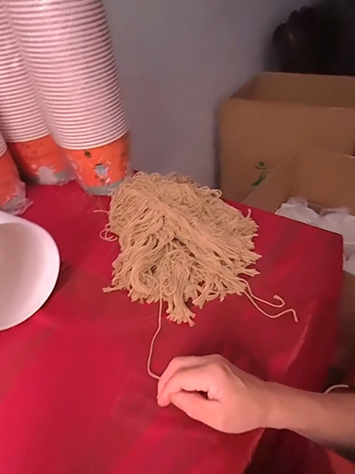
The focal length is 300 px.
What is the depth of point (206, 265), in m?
0.50
